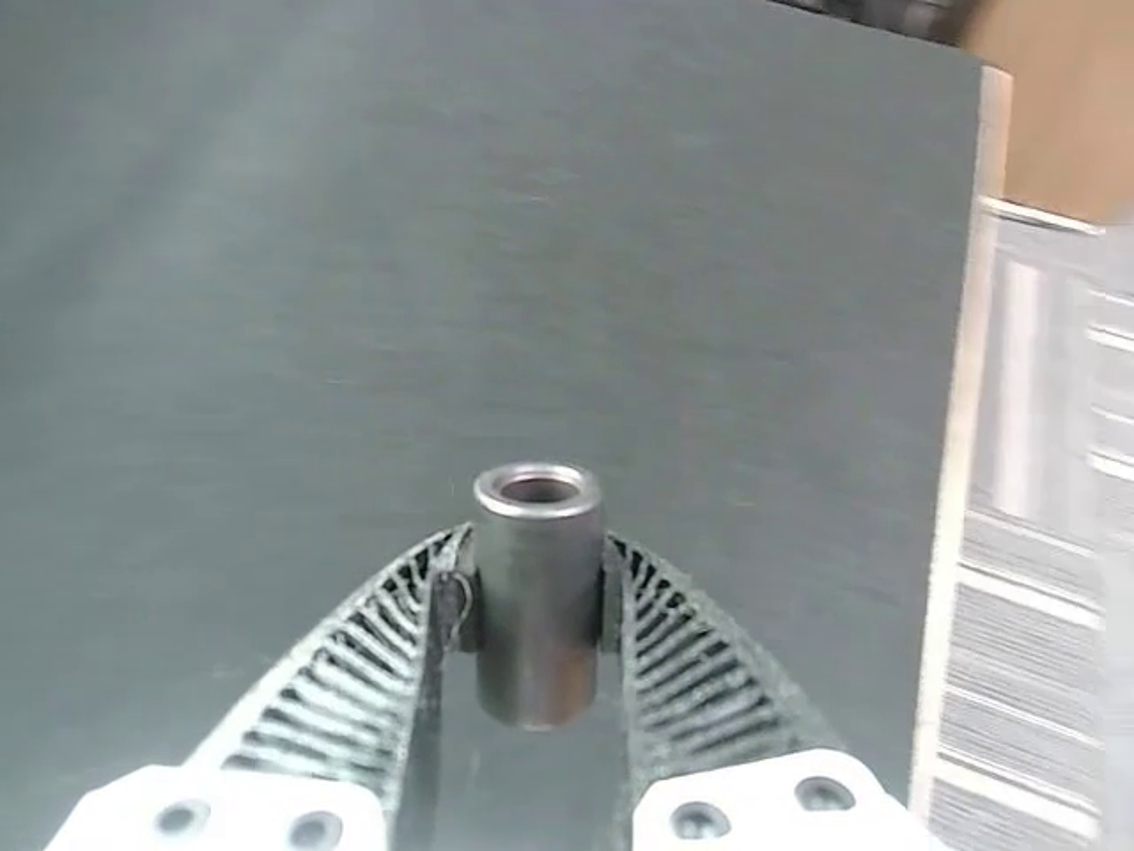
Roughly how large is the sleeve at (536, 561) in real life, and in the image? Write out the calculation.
True size ≈ 4.1 cm
Edge pixels: (530, 727), (540, 464)
Size in the image = √((540 - 530)² + (727 - 464)²) = 263 px
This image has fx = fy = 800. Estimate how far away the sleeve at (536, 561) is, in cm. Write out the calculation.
Depth = focal length · true size / size in the image = 800 · 4.1 / 263 = 12.5 cm
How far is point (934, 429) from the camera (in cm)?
25.6
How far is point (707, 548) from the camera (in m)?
0.235
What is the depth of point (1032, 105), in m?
1.033
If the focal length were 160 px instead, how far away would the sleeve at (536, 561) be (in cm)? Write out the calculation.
Depth = focal length · true size / size in the image = 160 · 4.1 / 263 = 2.5 cm
